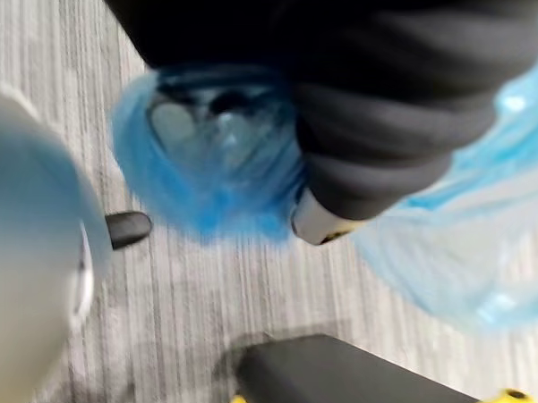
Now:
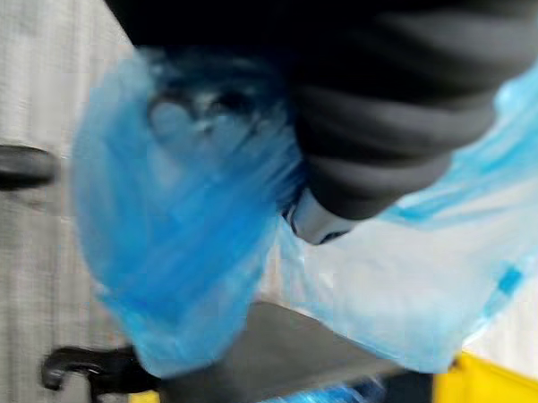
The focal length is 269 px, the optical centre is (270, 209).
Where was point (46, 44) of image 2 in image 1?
hidden
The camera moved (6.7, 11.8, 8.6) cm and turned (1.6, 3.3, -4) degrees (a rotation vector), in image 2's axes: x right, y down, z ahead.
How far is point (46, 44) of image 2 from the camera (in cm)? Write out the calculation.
Match in image 1: hidden, so can't triangulate
Depth by eye ≈ 48.0 cm
